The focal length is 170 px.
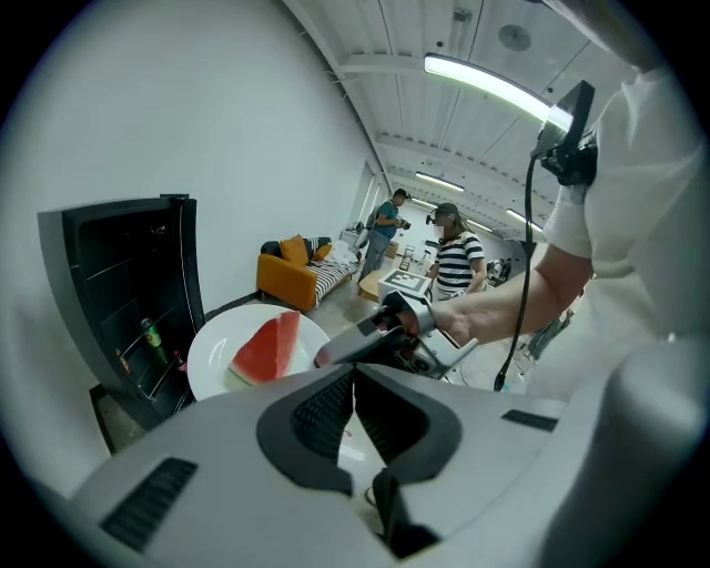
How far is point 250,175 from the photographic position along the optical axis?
110.0 cm

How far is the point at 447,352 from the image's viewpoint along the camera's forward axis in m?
0.160

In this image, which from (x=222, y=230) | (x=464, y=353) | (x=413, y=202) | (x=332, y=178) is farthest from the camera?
(x=413, y=202)

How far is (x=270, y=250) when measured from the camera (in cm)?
159.8

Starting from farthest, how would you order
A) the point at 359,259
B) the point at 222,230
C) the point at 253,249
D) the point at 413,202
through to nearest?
the point at 413,202
the point at 359,259
the point at 253,249
the point at 222,230

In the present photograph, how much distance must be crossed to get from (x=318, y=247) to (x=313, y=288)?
110.7 centimetres

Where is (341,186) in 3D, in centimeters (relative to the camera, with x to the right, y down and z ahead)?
(-23.5, -159.3, 253.7)

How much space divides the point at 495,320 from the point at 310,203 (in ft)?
7.385

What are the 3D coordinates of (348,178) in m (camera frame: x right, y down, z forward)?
(-0.113, -1.831, 2.628)

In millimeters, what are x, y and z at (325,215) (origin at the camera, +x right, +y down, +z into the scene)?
(-462, -1050, 2474)

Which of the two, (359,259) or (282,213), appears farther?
(359,259)

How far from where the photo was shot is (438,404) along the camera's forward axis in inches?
2.19

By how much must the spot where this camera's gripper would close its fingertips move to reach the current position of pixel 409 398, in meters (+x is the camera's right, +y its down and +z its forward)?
(0.015, -0.004, -0.048)

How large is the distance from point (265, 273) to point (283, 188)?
899 millimetres

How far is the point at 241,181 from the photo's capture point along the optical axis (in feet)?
3.443

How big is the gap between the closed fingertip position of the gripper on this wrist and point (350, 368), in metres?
0.018

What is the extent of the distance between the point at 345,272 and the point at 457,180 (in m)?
3.418

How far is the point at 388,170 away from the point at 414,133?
170.8cm

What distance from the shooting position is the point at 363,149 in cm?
264.3

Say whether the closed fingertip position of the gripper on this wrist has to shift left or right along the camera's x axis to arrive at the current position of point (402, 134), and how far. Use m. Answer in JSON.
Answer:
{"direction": "right", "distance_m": 0.821}

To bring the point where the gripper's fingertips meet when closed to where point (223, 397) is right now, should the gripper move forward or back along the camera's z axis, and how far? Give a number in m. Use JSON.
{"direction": "back", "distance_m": 0.057}

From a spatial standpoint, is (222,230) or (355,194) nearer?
(222,230)

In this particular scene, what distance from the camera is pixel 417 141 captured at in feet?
7.859

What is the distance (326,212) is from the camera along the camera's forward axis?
2451mm

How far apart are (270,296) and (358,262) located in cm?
154.1

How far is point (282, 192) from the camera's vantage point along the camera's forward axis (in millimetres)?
1505

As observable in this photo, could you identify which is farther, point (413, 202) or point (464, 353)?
point (413, 202)
